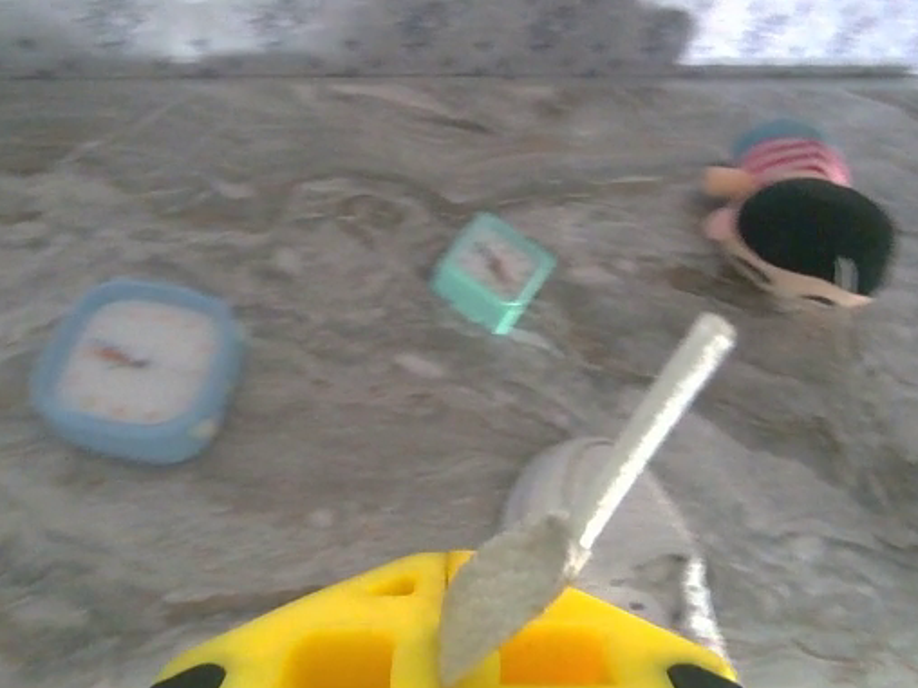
**Question:** What's the light blue alarm clock @ (134, 374)'s width? No need to be exact.
**Answer:** approx. 4 inches

**Question:** In this picture, how far from the camera is the light blue alarm clock @ (134, 374)? No need to be exact.
**Answer:** approx. 15 inches

